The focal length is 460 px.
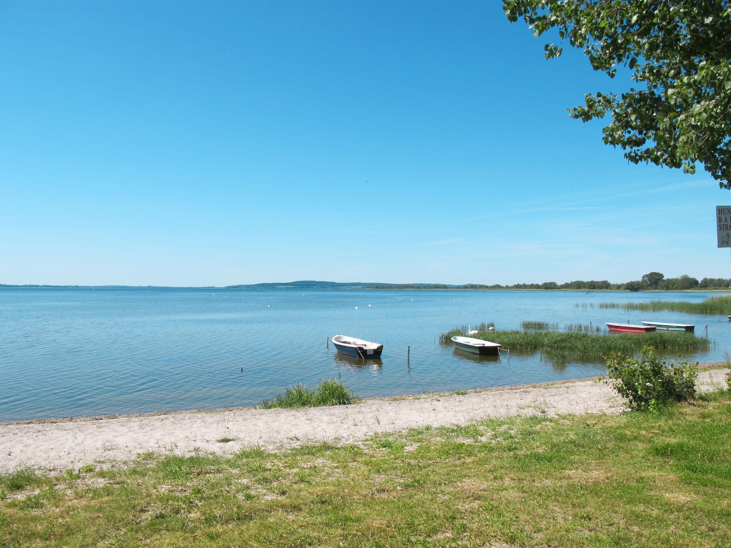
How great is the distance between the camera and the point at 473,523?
5.32 metres

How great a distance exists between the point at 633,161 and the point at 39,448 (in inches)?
543

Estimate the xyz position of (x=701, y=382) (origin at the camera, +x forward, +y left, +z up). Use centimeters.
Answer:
(1480, -1074, -346)

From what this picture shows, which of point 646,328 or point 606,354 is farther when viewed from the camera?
point 646,328

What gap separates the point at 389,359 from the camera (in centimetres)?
3089

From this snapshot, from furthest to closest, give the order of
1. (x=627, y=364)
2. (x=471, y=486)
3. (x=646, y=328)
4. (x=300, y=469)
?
1. (x=646, y=328)
2. (x=627, y=364)
3. (x=300, y=469)
4. (x=471, y=486)

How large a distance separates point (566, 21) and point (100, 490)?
10.6m

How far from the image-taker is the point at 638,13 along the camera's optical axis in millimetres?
6488

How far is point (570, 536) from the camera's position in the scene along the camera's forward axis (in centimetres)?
491

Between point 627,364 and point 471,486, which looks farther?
point 627,364

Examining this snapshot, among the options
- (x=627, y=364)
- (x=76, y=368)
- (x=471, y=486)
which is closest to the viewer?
(x=471, y=486)

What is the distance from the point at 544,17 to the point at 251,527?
28.5 ft

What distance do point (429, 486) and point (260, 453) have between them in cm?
397

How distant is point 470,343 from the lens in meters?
32.4

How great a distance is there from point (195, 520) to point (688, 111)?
8.12 meters

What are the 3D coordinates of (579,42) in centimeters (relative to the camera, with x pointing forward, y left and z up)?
(767, -354, 383)

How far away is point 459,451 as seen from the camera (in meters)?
8.70

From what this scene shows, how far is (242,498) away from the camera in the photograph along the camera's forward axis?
6578 mm

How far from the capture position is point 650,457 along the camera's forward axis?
7391 mm

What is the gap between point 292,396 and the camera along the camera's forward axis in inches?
661

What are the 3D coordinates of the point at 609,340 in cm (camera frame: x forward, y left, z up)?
(3378, -1777, -488)

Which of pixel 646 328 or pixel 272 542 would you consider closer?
pixel 272 542

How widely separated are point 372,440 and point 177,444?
4.43 m
